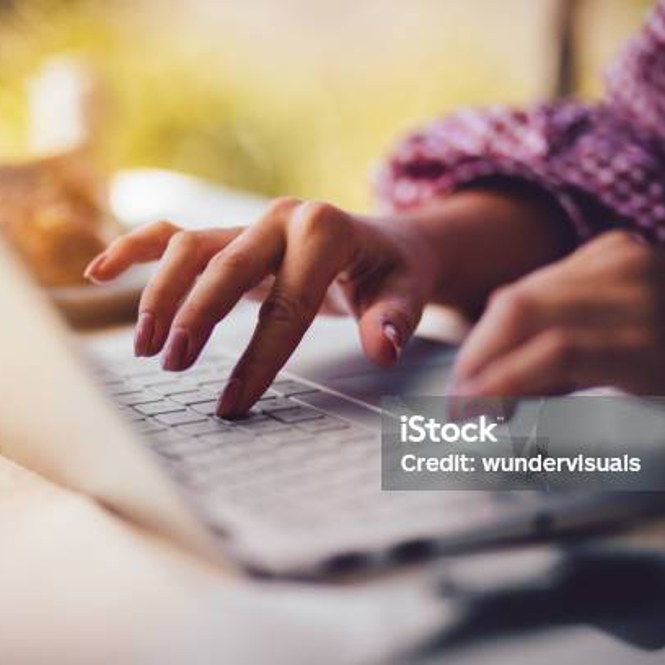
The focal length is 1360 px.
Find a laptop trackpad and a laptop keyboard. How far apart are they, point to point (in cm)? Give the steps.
Laptop trackpad: at (361, 374), depth ~ 70.5 cm
Laptop keyboard: at (276, 457), depth ~ 57.4 cm
Gap in the image plane ~ 5.3 cm
Depth gap = 70.5 - 57.4 = 13.1 cm
Total distance = sqrt(gap in the image plane**2 + depth gap**2) = sqrt(5.3**2 + 13.1**2) = 14.1 cm
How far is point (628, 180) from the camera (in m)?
0.878
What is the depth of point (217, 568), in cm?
51.7
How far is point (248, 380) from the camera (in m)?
0.635
